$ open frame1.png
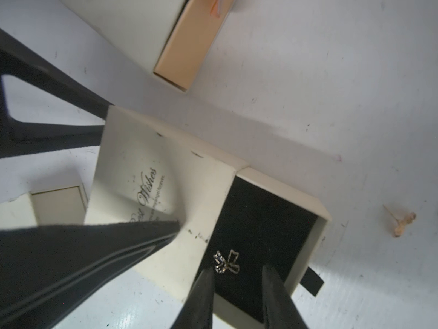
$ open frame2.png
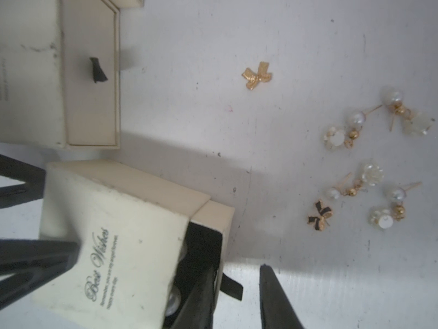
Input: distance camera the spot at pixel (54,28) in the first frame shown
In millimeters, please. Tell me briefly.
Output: That's 153 millimetres.
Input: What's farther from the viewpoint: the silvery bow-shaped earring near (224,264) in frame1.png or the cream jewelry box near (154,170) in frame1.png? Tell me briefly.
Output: It would be the silvery bow-shaped earring.
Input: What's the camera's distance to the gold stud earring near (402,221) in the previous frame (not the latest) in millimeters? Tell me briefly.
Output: Roughly 98 millimetres.
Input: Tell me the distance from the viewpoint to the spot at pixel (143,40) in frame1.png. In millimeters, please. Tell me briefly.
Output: 96 millimetres or so.
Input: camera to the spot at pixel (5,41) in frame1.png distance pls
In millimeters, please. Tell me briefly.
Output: That's 80 millimetres.
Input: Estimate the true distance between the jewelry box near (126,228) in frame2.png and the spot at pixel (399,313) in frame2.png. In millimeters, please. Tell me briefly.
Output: roughly 161 millimetres
